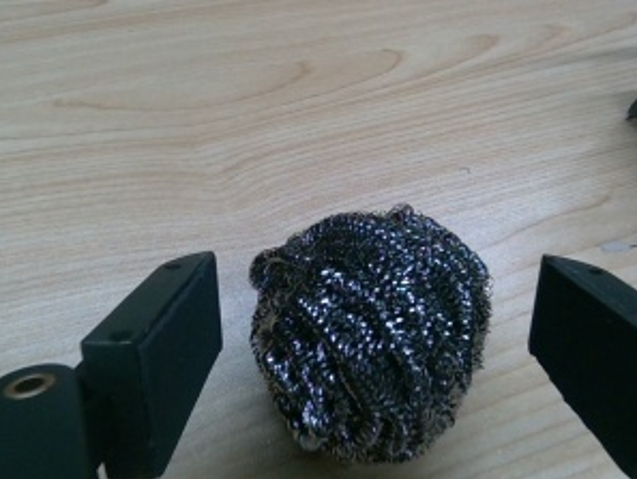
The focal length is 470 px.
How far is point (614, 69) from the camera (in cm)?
21.4
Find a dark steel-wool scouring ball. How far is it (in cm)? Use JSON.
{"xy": [372, 316], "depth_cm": 8.9}
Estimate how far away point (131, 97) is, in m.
0.18
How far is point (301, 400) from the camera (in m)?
0.09
